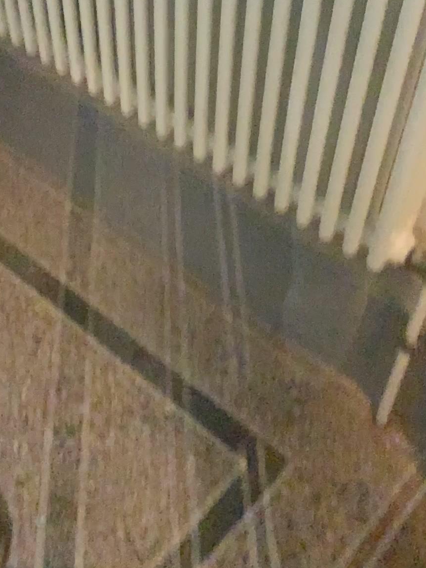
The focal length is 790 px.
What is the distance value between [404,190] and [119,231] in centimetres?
91

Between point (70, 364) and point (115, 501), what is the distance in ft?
1.01

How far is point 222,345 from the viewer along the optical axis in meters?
1.65

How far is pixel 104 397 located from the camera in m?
1.57

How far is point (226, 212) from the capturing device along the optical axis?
1561mm

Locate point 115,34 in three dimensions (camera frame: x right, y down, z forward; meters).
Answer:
(-0.17, -0.44, 1.37)

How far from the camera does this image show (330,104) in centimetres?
96

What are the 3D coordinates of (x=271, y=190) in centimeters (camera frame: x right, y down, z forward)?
(9, -15, 128)

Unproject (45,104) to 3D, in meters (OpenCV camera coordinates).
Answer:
(-0.40, -0.42, 1.83)

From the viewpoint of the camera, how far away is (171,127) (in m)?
1.46

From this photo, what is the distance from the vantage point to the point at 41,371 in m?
1.60

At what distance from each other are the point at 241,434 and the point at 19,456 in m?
0.42

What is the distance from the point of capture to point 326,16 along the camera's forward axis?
3.35 ft

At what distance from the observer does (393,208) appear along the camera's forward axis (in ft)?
3.72

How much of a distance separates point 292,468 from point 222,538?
185 mm

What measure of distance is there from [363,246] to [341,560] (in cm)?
57

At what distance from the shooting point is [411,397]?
153cm
